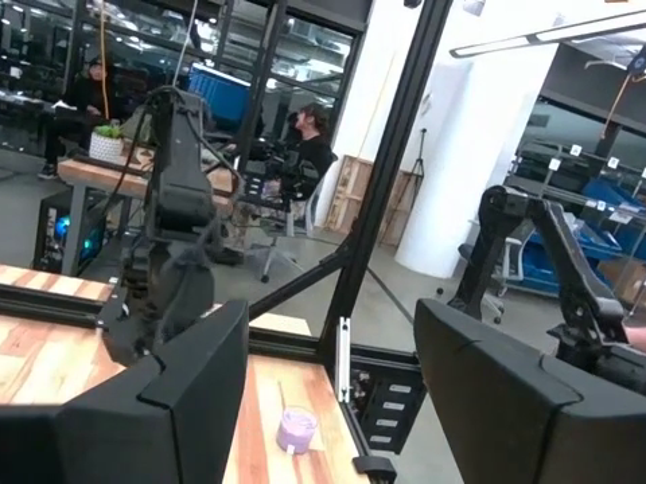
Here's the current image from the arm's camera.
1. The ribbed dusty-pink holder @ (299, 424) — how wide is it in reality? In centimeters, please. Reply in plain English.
Edge to edge, the ribbed dusty-pink holder @ (299, 424) spans 4.9cm.
